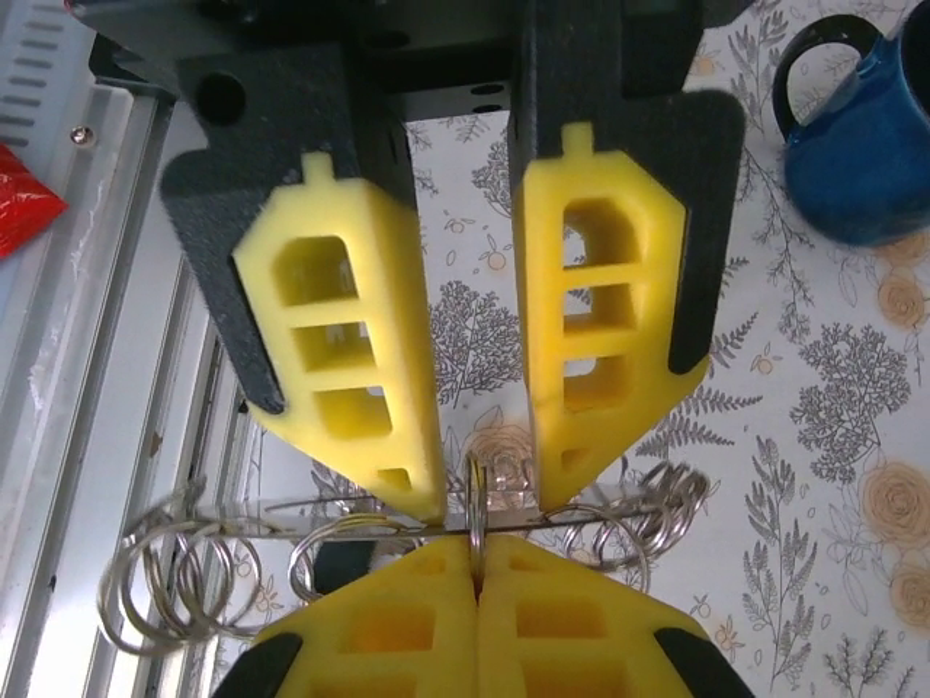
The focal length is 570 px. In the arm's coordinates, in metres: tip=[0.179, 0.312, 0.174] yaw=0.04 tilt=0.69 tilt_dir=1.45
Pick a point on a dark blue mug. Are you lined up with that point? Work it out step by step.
Dark blue mug: at (858, 163)
Where the gripper would land if lowered vertically: (426, 519)
Gap right in the image ≈ 0.194 m
Gap up in the image ≈ 0.152 m
Image right, in the arm's axes = (cos(yaw), sin(yaw)) = (cos(0.04), sin(0.04)) = (0.999, 0.040)
Image up, in the arm's axes = (-sin(yaw), cos(yaw)) = (-0.040, 0.999)
Move = gap right * image right + gap up * image up = 0.194 * (0.999, 0.040) + 0.152 * (-0.040, 0.999) = (0.188, 0.160) m
New position = tip + move = (0.179, 0.312) + (0.188, 0.160) = (0.367, 0.472) m
Distance to move = sqrt(0.188^2 + 0.160^2) = 0.247 m
Lined up (within 0.02 m)? 0.247 >= 0.02, so no
